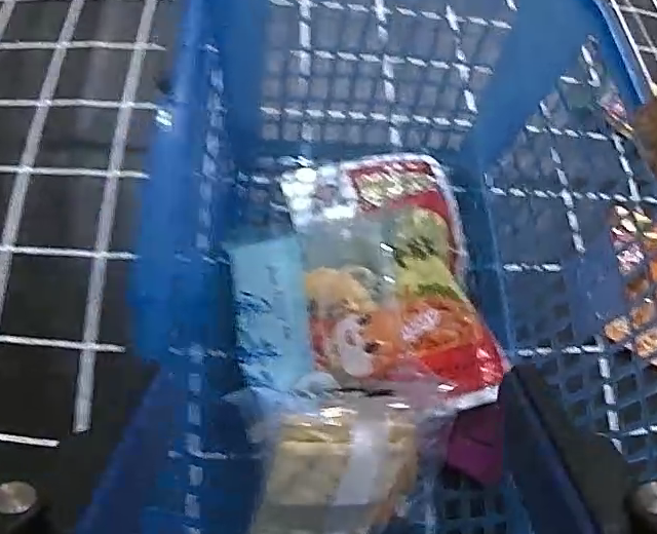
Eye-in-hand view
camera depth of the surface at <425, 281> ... 28.6 centimetres
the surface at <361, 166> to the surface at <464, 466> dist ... 16.1 centimetres
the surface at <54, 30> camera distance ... 34.9 centimetres
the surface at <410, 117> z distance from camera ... 31.9 centimetres
